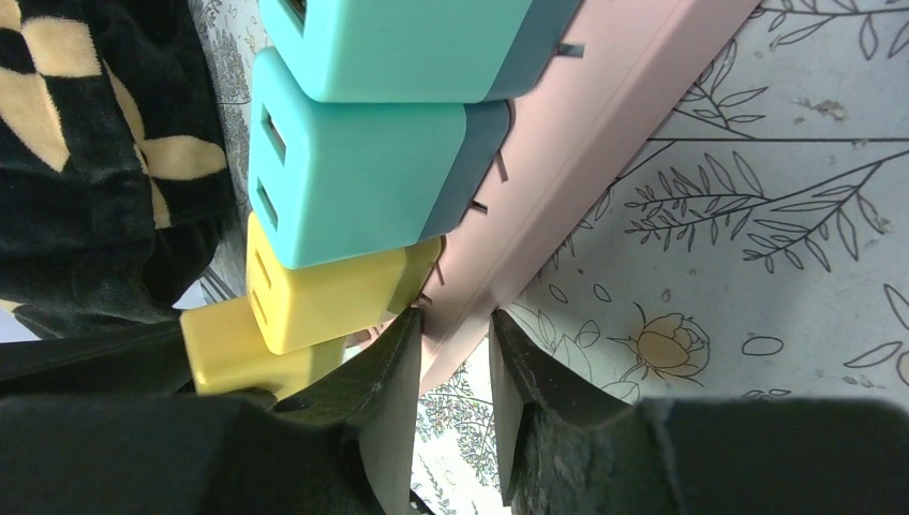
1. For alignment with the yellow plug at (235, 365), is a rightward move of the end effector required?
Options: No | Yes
No
